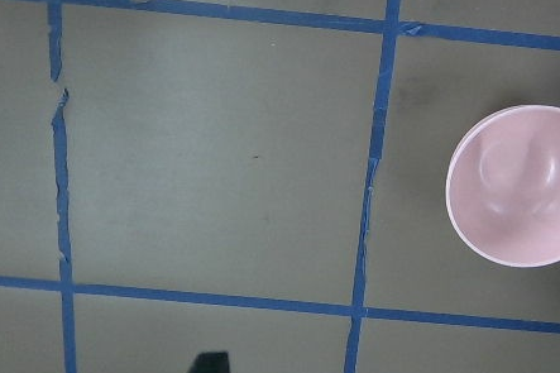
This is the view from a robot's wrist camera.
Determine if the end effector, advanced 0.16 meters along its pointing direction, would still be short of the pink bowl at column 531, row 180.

yes

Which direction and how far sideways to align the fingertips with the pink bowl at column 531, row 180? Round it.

right 0.12 meters

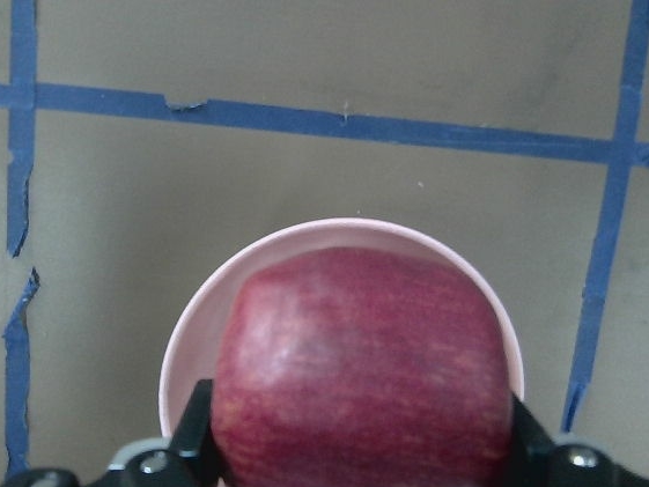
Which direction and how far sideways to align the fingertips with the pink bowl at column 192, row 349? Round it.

left 0.05 meters

